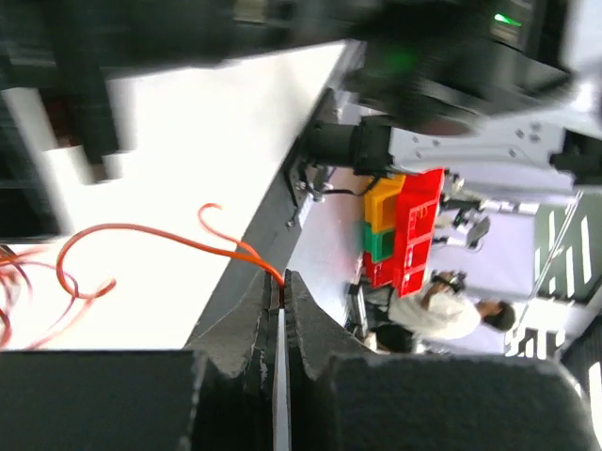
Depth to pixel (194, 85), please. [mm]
337 mm

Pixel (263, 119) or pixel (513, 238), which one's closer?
Pixel (263, 119)

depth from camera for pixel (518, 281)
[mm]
3245 mm

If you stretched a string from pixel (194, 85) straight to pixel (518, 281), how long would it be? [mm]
3465 mm

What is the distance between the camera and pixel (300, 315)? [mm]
97 mm

